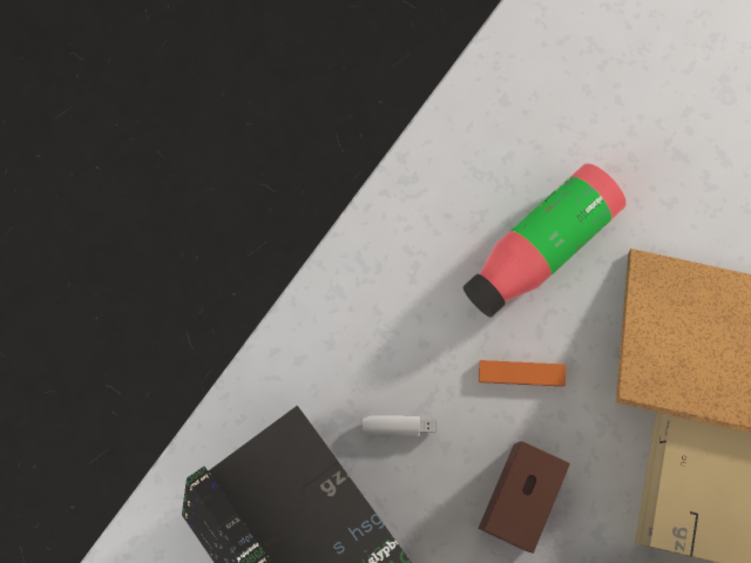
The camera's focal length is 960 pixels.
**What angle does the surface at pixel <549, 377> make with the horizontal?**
0°

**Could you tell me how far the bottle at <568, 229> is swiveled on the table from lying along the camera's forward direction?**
46°

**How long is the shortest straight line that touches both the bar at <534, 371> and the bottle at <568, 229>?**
1.2in

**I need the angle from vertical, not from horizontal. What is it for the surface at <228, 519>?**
76°

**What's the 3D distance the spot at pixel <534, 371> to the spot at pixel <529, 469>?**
3.0in

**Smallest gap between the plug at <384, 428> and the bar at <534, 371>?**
1.7in

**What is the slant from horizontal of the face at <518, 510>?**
0°

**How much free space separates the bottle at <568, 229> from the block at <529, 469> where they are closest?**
3.5in

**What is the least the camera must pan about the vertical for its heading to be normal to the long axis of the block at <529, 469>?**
65°

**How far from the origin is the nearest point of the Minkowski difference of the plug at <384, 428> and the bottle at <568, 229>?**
3.3in

